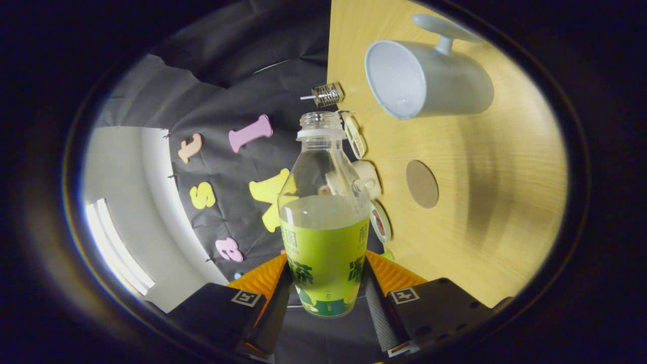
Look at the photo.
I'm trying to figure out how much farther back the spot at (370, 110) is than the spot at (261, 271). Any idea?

0.345 metres

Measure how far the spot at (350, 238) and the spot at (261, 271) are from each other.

0.069 metres

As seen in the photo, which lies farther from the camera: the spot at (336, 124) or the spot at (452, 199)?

the spot at (452, 199)

